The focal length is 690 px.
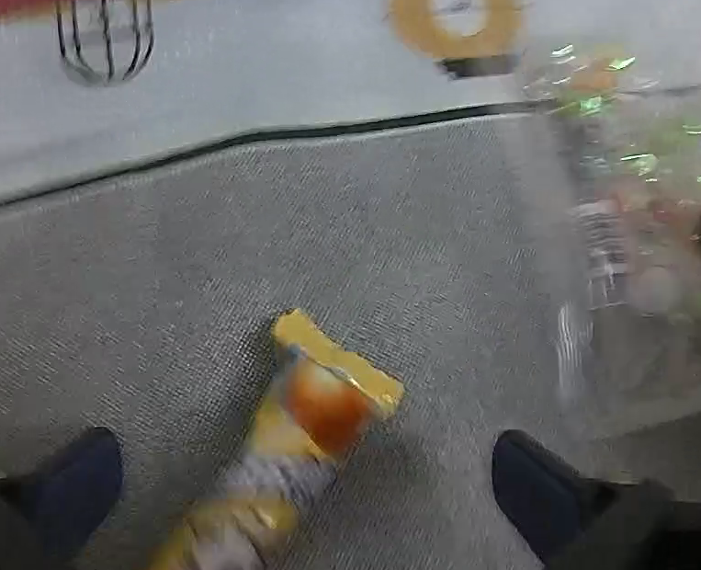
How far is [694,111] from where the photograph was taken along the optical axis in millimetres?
272

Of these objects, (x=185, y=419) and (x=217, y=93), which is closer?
(x=185, y=419)

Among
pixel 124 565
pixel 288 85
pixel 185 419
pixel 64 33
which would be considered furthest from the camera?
pixel 288 85

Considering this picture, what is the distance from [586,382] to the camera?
7.98 inches

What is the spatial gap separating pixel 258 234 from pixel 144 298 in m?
0.039

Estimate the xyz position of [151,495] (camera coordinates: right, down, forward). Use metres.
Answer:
(-0.050, 0.053, 0.163)

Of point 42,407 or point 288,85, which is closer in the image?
point 42,407

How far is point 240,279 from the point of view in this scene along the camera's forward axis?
196mm

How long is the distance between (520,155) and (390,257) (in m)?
0.067

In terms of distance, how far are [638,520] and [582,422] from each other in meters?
0.115

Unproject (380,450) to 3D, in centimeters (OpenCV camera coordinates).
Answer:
(0.8, 4.4, 18.1)

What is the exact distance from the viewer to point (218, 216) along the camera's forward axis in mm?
204

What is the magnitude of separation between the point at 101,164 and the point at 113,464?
109mm

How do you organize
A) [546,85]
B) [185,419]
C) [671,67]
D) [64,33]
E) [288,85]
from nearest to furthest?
[185,419], [64,33], [288,85], [546,85], [671,67]

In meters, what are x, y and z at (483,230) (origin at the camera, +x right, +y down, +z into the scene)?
(0.043, -0.018, 0.220)

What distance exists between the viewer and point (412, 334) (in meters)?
0.199

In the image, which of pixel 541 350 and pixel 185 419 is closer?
pixel 185 419

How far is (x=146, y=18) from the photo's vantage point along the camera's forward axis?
0.684ft

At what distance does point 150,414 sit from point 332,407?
5.3cm

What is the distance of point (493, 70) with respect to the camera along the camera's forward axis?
249mm

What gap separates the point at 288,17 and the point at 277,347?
121 mm

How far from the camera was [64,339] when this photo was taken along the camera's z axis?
0.177 m

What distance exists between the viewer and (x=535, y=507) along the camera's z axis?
11.9 cm
